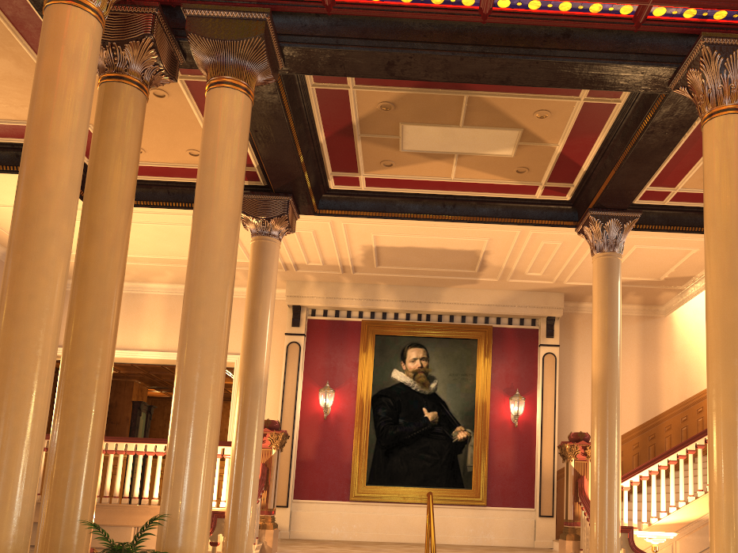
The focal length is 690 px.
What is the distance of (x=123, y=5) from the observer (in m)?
5.73

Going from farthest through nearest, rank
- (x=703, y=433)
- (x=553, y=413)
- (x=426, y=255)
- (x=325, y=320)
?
(x=325, y=320) → (x=553, y=413) → (x=426, y=255) → (x=703, y=433)

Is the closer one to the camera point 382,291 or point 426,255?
point 426,255

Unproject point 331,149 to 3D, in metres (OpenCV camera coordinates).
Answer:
(-0.44, -1.42, 8.27)

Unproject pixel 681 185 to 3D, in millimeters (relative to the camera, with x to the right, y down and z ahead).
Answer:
(3771, -1103, 8365)

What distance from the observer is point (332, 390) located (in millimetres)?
12662

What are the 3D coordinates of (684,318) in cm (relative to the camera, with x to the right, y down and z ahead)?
(631, 81, 1338)

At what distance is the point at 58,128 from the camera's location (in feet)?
15.3

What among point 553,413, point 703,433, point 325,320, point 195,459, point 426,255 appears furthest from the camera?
point 325,320

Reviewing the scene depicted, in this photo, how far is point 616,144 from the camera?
24.6 feet

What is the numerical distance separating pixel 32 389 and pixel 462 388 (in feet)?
31.5

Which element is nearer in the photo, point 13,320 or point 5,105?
point 13,320

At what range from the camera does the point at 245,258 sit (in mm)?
12293

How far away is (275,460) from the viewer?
907cm

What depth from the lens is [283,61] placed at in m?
6.22

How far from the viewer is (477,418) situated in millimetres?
12657

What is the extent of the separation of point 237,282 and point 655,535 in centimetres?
893

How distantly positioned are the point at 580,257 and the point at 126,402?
34.1 ft

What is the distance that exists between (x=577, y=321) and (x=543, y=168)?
235 inches

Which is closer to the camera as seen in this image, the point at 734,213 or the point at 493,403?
the point at 734,213

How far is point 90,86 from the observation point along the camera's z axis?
4916mm

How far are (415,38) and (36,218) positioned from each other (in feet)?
10.7

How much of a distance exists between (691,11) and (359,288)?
8.33 meters
